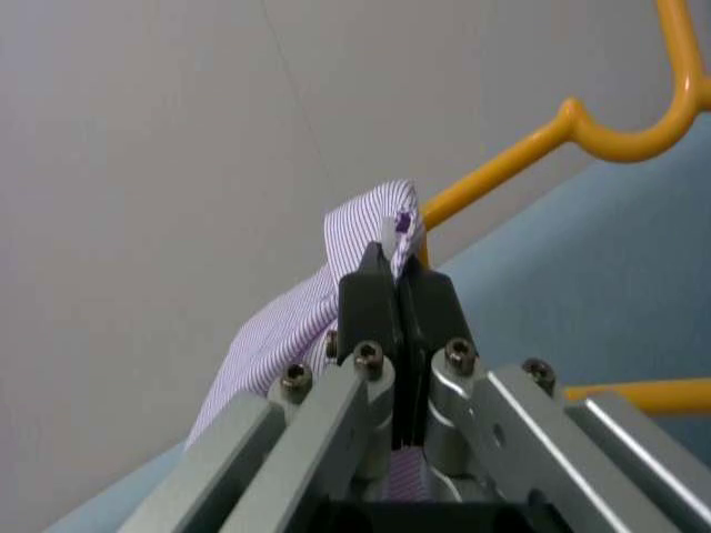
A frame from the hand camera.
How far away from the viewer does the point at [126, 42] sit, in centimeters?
Somewhere near 52.9 cm.
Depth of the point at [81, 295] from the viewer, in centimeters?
That's 55.8 cm.
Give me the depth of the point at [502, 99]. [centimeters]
Roughly 59.8 cm from the viewpoint.
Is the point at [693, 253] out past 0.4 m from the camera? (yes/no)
Yes.
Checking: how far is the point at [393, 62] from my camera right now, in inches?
Estimated at 22.6 in.
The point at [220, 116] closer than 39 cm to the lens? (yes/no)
No.
